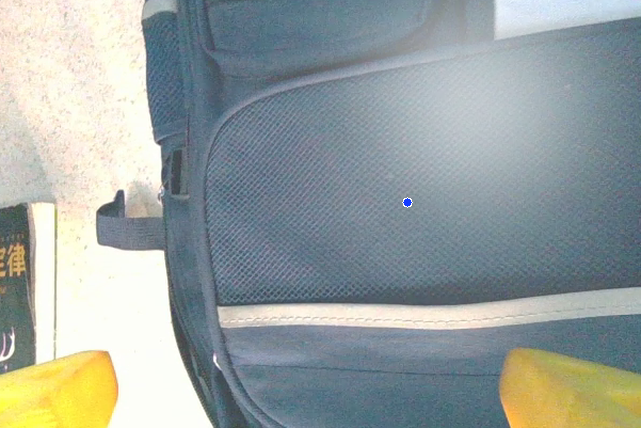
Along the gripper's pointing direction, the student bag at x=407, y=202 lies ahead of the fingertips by 3.4 inches.
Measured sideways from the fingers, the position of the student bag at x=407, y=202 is 1.6 inches right.
